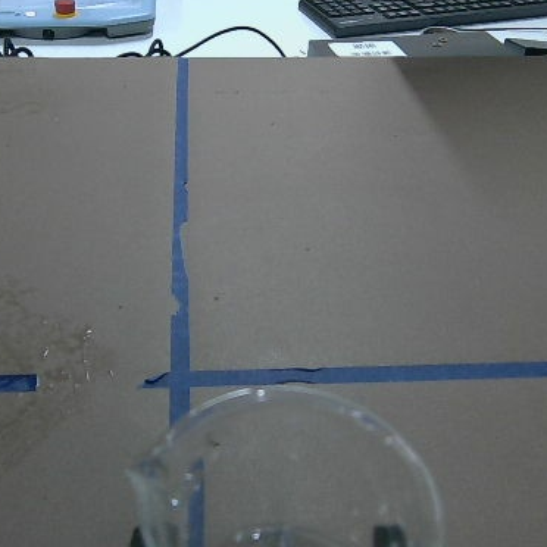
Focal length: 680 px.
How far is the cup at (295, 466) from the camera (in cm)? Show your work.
True size ~ 12.6 cm
Opposite edges: (134, 466), (424, 466)
Size in the image = 424 - 134 = 290 px
Distance from the camera = focal length * true size / size in the image = 680 * 12.6 / 290 = 29.5 cm
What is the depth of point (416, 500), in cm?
28.2
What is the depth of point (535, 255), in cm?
42.7
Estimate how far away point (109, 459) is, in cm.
30.3
